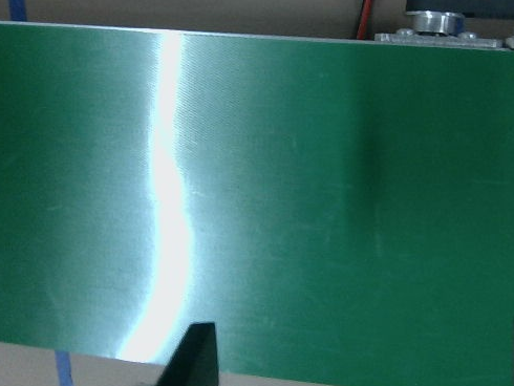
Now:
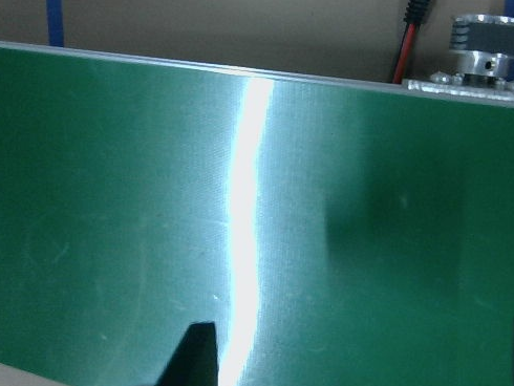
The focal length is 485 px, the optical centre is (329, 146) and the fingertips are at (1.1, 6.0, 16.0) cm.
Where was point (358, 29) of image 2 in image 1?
[320, 2]
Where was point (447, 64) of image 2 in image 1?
[405, 24]
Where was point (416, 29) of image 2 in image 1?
[372, 0]
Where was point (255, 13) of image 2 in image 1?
out of view
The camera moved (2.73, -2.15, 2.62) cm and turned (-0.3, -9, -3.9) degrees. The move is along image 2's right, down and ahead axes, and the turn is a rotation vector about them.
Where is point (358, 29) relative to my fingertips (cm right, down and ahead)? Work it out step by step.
In image 1: (320, 2)
Lens distortion: small
Corrected for the turn = (320, 2) rotated by (0.3, 9, 3.9) degrees = (407, 0)
Disparity in x = 407 - 358 = 49 px
Pixels from centre = 407 - 329 = 78 px
Depth = (focal length * move right - pixels from centre * move ahead) / disparity = (485 * 2.73 - 78 * 2.62) / 49 = (1324.05 - 204.36) / 49 = 1119.69 / 49 = 22.9 cm
Right of the camera = (x - centre x) * depth / focal length = (358 - 329) * 22.9 / 485 = 1.4 cm
Down from the camera = (y - centre y) * depth / focal length = (29 - 146) * 22.9 / 485 = -5.5 cm
Offset = (right, down, depth) - fingertips = (1.4, -5.5, 22.9) - (1.1, 6.0, 16.0) = (0.3, -11.5, 6.9) cm
Between the fingers? no
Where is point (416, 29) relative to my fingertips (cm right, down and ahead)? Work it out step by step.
In image 1: (372, 0)
Lens distortion: small
Corrected for the turn = (372, 0) rotated by (0.3, 9, 3.9) degrees = (461, -1)
Disparity in x = 461 - 416 = 45 px
Pixels from centre = 461 - 329 = 132 px
Depth = (focal length * move right - pixels from centre * move ahead) / disparity = (485 * 2.73 - 132 * 2.62) / 45 = (1324.05 - 345.84) / 45 = 978.21 / 45 = 21.7 cm
Right of the camera = (x - centre x) * depth / focal length = (416 - 329) * 21.7 / 485 = 3.9 cm
Down from the camera = (y - centre y) * depth / focal length = (29 - 146) * 21.7 / 485 = -5.2 cm
Offset = (right, down, depth) - fingertips = (3.9, -5.2, 21.7) - (1.1, 6.0, 16.0) = (2.8, -11.2, 5.7) cm
Between the fingers? no
